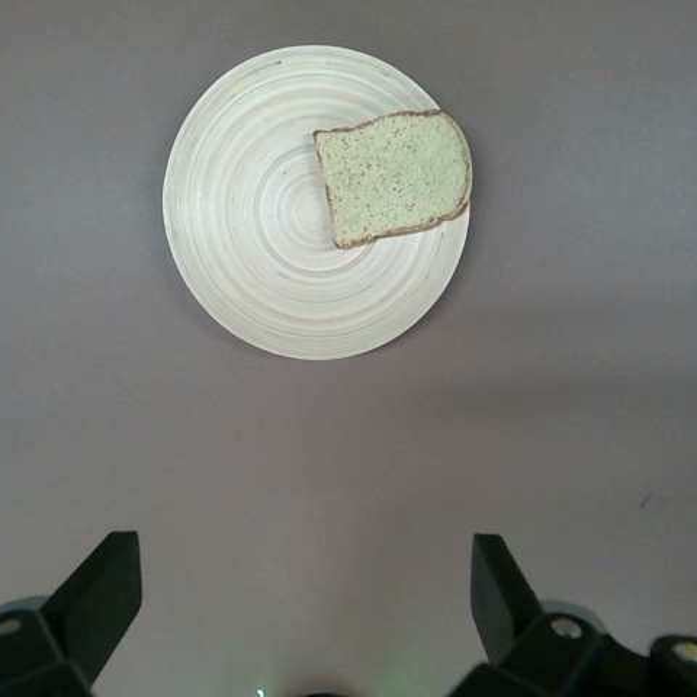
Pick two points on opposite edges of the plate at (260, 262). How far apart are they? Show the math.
Real size ~ 30.5 cm
Opposite edges: (266, 54), (356, 353)
Size in pixels = sqrt((356 - 266)**2 + (353 - 54)**2) = 312 px
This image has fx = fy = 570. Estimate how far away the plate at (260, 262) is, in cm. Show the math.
Depth = focal length * real size / size in pixels = 570 * 30.5 / 312 = 55.7 cm
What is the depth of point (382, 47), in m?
0.57
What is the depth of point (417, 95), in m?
0.54
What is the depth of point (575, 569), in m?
0.66
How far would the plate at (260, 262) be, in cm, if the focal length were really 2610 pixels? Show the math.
Depth = focal length * real size / size in pixels = 2610 * 30.5 / 312 = 255.1 cm
